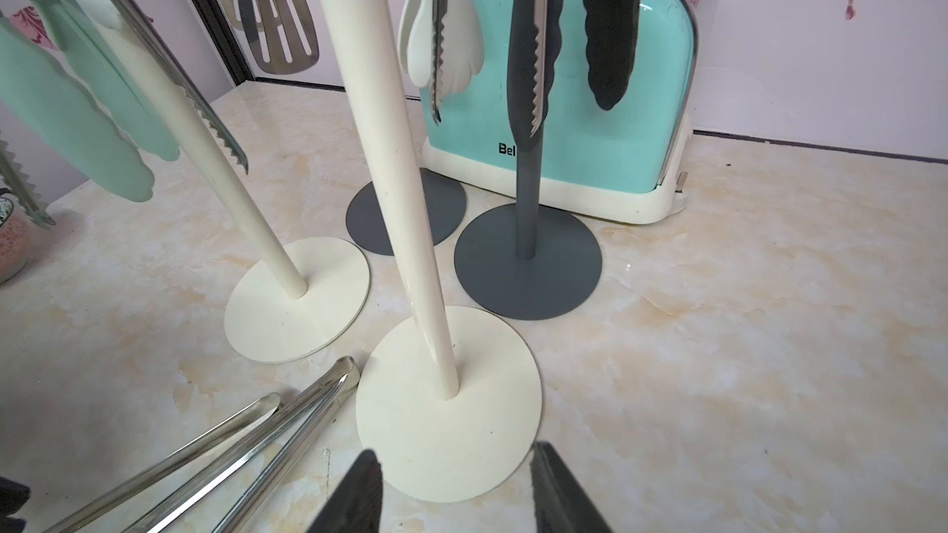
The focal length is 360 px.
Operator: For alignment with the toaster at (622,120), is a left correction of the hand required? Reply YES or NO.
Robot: NO.
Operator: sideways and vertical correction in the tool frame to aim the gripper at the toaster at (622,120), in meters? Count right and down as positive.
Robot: (0.132, -0.054)
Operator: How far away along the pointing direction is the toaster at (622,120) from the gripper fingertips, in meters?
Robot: 0.245
